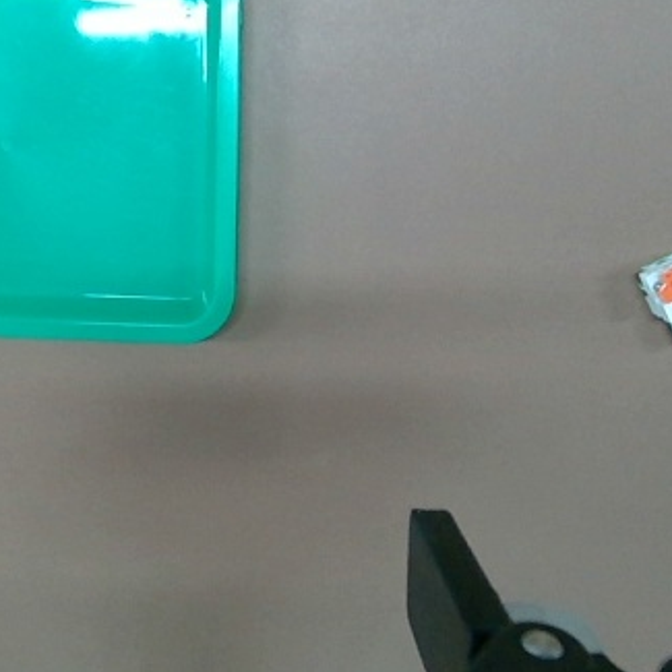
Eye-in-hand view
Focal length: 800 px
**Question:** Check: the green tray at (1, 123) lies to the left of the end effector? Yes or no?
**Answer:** yes

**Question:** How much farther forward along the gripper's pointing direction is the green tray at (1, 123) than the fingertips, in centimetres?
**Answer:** 41.0 centimetres

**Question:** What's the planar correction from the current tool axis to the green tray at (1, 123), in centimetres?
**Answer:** left by 14.9 centimetres, up by 9.8 centimetres

